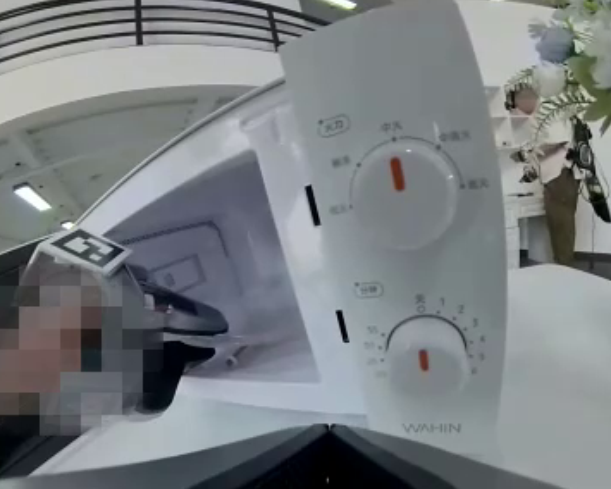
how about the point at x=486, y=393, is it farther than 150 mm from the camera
No

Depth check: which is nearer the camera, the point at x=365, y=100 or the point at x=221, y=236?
point at x=365, y=100

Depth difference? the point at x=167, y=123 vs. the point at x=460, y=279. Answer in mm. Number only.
2505

